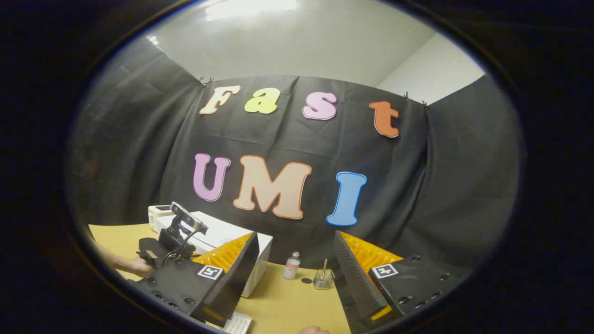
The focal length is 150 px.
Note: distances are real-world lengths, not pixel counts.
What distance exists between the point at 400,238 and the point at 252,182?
36.00 inches

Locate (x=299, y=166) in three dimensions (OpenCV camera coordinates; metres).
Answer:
(0.013, -0.001, 0.723)

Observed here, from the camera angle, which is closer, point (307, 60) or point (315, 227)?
point (315, 227)

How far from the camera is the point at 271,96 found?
82.1 centimetres

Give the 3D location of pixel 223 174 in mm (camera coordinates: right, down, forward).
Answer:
(-405, 44, 752)

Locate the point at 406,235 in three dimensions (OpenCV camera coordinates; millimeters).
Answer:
(614, 426, 575)

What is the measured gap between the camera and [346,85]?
778mm

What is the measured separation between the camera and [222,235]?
46.7cm

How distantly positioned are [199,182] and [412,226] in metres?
1.255

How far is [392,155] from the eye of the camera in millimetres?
679

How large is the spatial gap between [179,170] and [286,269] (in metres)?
0.930

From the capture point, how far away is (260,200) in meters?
0.711

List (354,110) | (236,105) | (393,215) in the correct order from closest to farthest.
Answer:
(393,215), (354,110), (236,105)

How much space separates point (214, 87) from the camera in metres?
0.905

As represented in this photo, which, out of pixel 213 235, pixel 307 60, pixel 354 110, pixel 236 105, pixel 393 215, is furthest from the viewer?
pixel 307 60

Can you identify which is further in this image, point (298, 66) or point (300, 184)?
point (298, 66)

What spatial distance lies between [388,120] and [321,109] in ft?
1.299

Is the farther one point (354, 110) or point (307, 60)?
point (307, 60)

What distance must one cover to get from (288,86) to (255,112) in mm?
289

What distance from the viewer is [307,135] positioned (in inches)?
29.45

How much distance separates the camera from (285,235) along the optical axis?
0.674 m

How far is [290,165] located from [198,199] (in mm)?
602

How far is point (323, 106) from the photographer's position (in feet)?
2.510
